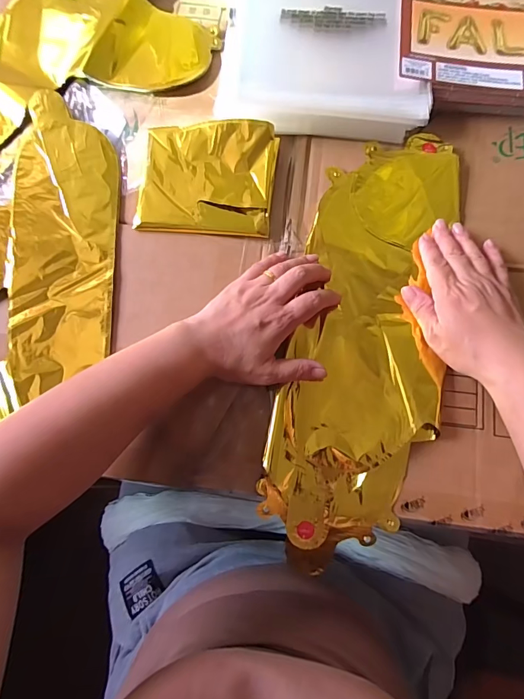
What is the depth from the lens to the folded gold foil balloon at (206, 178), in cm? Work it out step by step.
Opposite edges: (142, 180), (273, 180)
Actual size across the line of sight ≈ 13.6 cm
Size in pixels = 273 − 142 = 131 px
Focal length ≈ 400 px
Depth = focal length × actual size / size in pixels = 400 × 13.6 / 131 = 41.5 cm
